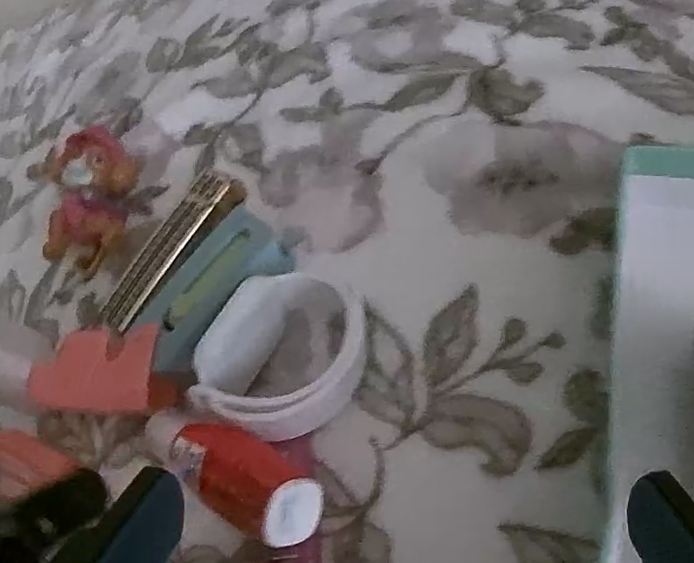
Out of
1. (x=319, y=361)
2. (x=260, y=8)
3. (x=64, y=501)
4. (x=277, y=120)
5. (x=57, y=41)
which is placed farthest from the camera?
(x=57, y=41)

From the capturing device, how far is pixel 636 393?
0.467 feet

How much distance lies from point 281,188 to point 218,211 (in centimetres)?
2.9

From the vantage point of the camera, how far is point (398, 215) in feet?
0.664

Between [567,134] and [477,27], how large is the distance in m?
0.086

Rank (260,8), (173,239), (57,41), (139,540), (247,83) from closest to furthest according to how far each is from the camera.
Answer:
(139,540) < (173,239) < (247,83) < (260,8) < (57,41)

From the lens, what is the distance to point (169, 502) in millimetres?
98

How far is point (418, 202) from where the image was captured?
0.664 feet

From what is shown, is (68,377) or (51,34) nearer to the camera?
(68,377)

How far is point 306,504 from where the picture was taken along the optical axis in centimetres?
13.9

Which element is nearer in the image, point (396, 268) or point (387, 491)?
point (387, 491)

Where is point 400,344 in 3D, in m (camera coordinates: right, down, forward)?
(0.018, 0.021, 0.178)

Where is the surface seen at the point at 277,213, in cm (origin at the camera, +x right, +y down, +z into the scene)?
(-2.9, -2.9, 22.3)

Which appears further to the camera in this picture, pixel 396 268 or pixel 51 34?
pixel 51 34

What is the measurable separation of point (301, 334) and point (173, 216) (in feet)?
0.265

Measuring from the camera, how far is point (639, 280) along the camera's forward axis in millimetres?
157

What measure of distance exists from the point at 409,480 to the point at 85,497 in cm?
11.0

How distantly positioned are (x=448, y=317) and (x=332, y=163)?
8.9 centimetres

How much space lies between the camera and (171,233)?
218 mm

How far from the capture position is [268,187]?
0.759 feet

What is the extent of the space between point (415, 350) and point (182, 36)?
0.937ft

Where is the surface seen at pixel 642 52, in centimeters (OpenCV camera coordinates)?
(13.4, -10.9, 20.5)

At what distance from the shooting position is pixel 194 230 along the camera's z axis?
0.215 metres
